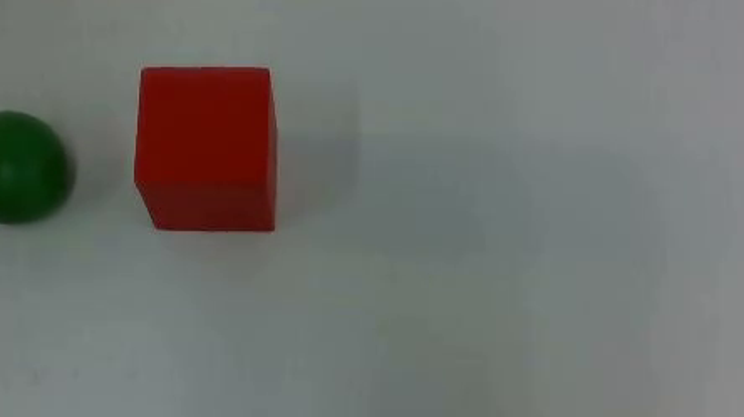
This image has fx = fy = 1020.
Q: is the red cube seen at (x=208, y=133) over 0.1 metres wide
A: Nope.
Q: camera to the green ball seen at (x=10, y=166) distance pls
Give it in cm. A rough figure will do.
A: Close to 38 centimetres.
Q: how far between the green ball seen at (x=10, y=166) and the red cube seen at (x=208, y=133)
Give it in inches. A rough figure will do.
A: Just about 3 inches.
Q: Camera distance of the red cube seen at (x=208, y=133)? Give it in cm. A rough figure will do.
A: 37 centimetres, roughly.
